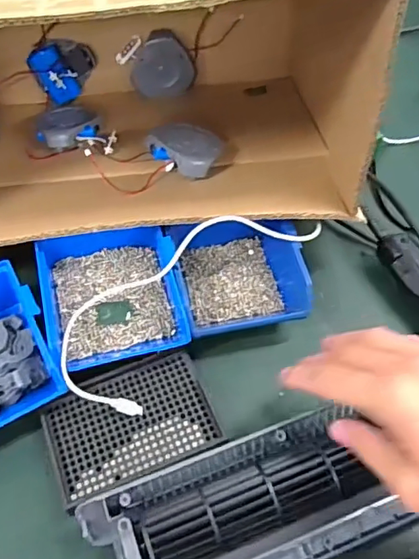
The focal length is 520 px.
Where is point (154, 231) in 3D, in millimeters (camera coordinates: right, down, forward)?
(-52, -45, 485)

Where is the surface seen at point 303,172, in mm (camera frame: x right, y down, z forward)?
(95, -109, 535)

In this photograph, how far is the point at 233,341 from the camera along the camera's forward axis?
1.598 ft

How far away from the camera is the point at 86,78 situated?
64.2 centimetres

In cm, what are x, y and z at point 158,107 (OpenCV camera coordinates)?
(-6.4, -21.5, 63.3)

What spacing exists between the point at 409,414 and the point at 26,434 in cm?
30.6

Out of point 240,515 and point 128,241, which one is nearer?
point 240,515

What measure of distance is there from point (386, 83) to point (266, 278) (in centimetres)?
20.7

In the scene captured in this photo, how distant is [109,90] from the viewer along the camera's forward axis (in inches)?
25.26

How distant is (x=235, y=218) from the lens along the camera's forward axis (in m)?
0.456

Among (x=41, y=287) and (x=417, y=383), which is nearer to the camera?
(x=417, y=383)

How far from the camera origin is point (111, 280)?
19.46 inches

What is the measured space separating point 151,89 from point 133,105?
3.1 cm

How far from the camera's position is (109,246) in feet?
1.658

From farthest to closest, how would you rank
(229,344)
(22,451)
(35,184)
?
1. (35,184)
2. (229,344)
3. (22,451)

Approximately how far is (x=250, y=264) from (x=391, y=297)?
0.137m

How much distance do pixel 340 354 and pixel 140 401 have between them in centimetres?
18.0

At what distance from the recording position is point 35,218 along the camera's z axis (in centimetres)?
50.0

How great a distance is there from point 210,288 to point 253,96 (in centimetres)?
28.3

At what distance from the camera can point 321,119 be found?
0.583m

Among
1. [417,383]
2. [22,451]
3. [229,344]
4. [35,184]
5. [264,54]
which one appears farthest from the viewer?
[264,54]

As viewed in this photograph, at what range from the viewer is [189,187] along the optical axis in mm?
533

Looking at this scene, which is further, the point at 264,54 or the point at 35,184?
the point at 264,54
